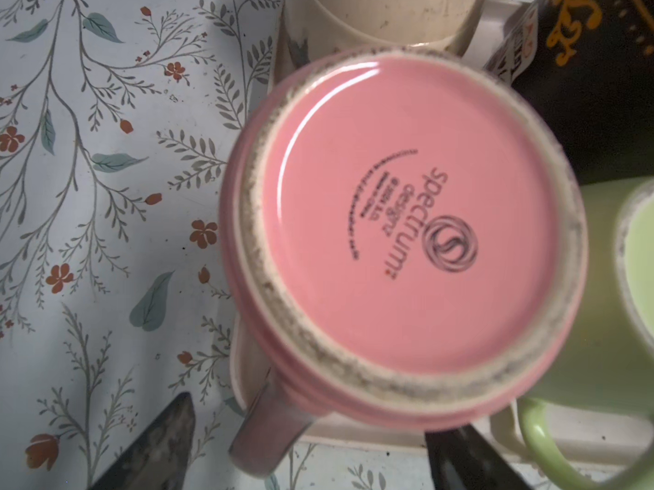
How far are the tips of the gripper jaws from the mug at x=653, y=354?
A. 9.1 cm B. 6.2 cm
A. 9.1 cm
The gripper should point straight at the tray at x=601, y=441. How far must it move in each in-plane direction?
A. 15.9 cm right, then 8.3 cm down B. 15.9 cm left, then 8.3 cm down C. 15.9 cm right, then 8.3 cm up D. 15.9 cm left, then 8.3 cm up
A. 15.9 cm right, then 8.3 cm down
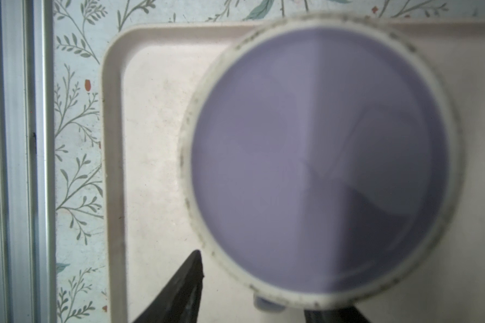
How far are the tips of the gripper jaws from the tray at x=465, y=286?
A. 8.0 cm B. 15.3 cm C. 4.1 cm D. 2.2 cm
B. 15.3 cm
